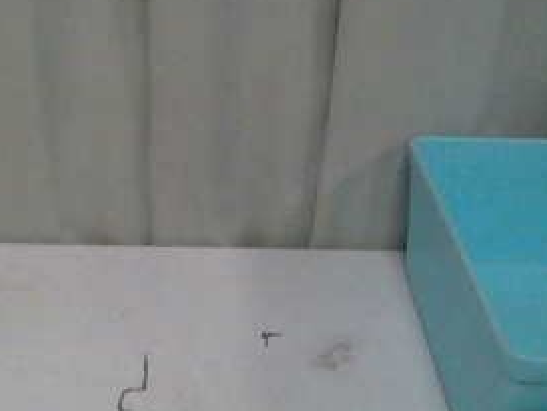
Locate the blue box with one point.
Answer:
(521, 347)

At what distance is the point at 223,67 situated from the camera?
0.525 metres

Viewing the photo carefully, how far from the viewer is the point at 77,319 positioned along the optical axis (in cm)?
52.5

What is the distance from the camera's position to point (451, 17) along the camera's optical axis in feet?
1.681

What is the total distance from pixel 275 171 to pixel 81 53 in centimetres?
15.8

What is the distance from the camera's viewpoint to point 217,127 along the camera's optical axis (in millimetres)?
552

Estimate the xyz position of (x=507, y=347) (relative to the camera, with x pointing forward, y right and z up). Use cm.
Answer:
(36.3, 10.5, -6.4)

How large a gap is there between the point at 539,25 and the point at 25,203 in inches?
14.82

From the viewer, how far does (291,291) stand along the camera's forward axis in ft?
1.850

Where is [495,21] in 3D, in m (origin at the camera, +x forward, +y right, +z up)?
(0.518, 0.139, 0.116)

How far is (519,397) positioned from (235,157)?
10.77 inches

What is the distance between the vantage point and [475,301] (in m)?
0.407

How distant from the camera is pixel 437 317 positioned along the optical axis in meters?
0.490

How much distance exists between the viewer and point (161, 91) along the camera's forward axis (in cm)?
53.1

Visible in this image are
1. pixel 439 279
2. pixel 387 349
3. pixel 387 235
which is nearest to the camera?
pixel 439 279

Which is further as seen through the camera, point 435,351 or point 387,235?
point 387,235

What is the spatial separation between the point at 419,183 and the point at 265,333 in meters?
0.140

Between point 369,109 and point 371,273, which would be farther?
point 371,273
